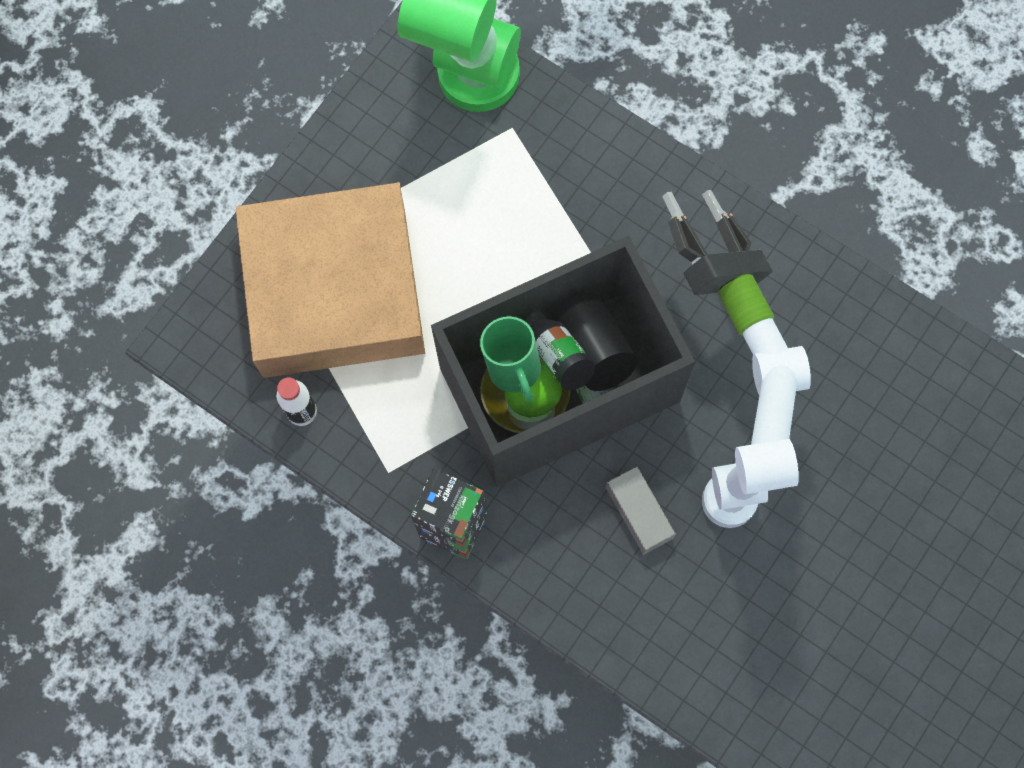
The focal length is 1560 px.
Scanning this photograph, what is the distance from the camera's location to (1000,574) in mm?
2237

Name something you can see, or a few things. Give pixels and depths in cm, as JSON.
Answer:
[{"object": "mug", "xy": [511, 355], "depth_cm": 216.6}, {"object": "block", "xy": [640, 510], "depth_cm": 222.2}]

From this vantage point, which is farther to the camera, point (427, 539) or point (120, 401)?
point (120, 401)

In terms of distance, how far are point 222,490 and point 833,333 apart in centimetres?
140.2

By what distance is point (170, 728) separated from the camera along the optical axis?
10.055 ft

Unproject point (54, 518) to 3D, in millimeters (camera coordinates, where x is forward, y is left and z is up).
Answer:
(3176, 932, -274)

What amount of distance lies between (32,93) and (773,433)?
2136 millimetres

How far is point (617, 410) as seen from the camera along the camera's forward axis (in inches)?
85.05

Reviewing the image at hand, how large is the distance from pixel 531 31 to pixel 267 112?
608 millimetres

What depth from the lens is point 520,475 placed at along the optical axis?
2275 millimetres

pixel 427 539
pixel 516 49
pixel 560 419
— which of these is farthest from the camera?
pixel 516 49

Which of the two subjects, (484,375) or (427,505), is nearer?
(427,505)

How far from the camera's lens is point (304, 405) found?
222.1cm

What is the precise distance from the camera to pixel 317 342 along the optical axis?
7.355ft

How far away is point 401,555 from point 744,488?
52.99 inches

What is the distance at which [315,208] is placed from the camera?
2.29 metres

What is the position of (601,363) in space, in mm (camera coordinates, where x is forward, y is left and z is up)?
(2147, -123, 28)

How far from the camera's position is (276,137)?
11.114 feet
